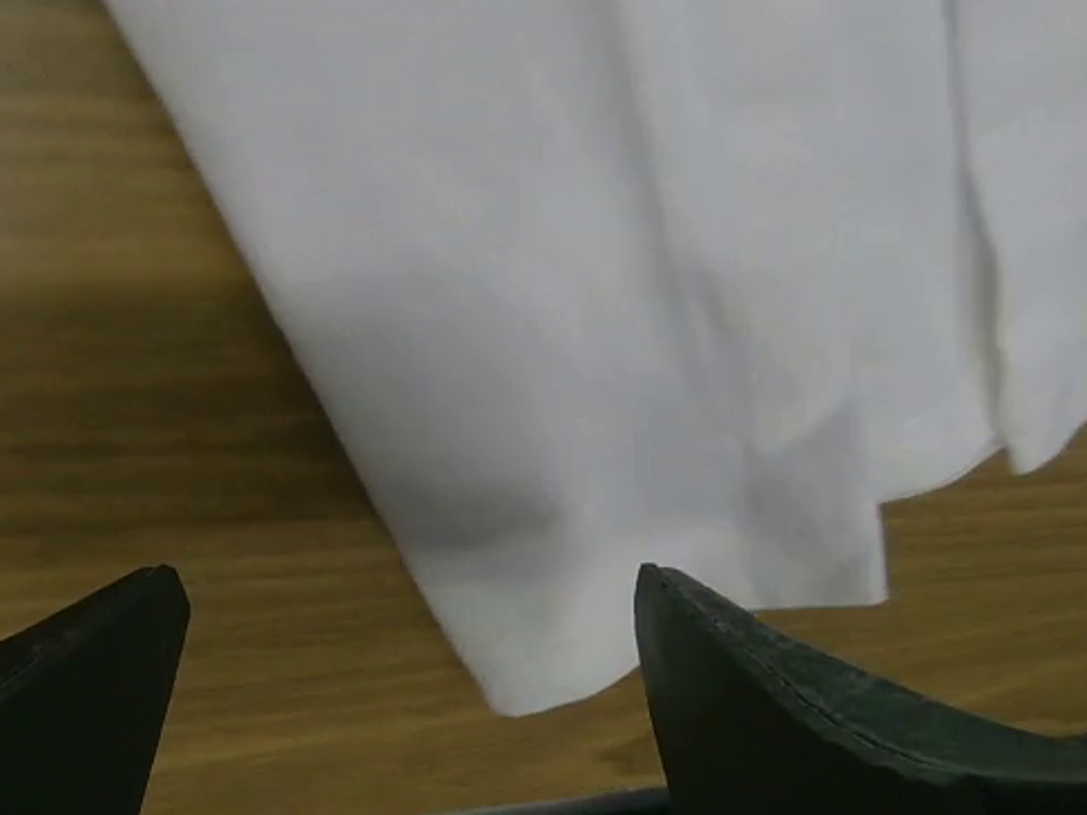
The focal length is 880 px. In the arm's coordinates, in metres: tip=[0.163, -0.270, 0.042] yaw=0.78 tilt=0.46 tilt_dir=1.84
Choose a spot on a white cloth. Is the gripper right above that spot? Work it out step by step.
White cloth: at (675, 255)
Where the gripper would land: (382, 522)
Error right in the picture ~ 0.049 m
Error up in the picture ~ 0.050 m
Picture right, in the arm's axes = (cos(yaw), sin(yaw)) = (cos(0.78), sin(0.78)) = (0.711, 0.703)
Picture up, in the arm's axes = (-sin(yaw), cos(yaw)) = (-0.703, 0.711)
Move = error right * picture right + error up * picture up = 0.049 * (0.711, 0.703) + 0.050 * (-0.703, 0.711) = (0.000, 0.070) m
Goal = tip + move = (0.163, -0.270) + (0.000, 0.070) = (0.163, -0.200) m
Length of the move = sqrt(0.000**2 + 0.070**2) = 0.070 m
Lined up (within 0.02 m)? 0.070 >= 0.02, so no
